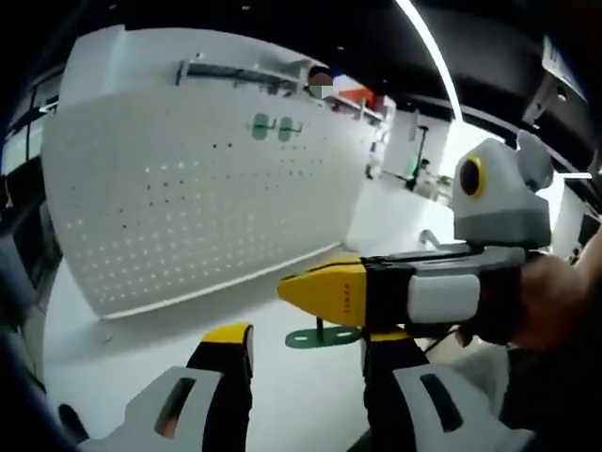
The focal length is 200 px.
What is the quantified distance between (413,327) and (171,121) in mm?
323

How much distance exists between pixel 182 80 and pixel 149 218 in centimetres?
203.3

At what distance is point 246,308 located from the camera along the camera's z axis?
1.168ft

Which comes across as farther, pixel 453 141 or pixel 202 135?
pixel 453 141

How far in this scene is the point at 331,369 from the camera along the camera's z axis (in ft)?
0.871

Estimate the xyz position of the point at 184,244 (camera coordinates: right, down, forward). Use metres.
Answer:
(-0.201, 0.024, 0.296)

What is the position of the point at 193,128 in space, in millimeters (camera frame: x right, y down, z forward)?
(-155, -143, 225)

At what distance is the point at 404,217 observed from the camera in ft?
3.249

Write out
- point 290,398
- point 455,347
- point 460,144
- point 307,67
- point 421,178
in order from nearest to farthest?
point 290,398 < point 455,347 < point 307,67 < point 421,178 < point 460,144

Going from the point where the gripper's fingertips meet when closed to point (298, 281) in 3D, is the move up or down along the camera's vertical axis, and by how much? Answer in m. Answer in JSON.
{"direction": "up", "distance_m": 0.027}

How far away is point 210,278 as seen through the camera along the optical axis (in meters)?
0.362

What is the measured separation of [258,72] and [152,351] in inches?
103.58

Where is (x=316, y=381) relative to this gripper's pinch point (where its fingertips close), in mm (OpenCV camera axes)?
(23, 183, 119)

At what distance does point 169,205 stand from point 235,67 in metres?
2.280

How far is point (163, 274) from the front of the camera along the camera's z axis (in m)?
0.286

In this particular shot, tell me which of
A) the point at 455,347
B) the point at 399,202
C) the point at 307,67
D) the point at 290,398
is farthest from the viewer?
the point at 307,67

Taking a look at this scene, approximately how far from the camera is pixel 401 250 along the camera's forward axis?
2.174ft

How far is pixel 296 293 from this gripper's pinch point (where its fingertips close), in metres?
0.040

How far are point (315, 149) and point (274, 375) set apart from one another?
1.385 feet

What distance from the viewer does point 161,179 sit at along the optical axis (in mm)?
227

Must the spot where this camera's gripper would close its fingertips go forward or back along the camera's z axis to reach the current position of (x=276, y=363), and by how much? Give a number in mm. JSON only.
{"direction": "forward", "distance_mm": 140}

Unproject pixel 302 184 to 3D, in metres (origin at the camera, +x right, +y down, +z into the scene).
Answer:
(-0.002, -0.097, 0.413)

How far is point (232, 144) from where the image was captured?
10.96 inches

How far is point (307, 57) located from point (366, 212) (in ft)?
10.438

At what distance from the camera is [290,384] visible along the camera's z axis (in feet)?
0.768

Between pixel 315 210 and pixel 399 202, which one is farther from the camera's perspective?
pixel 399 202

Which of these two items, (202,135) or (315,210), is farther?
(315,210)
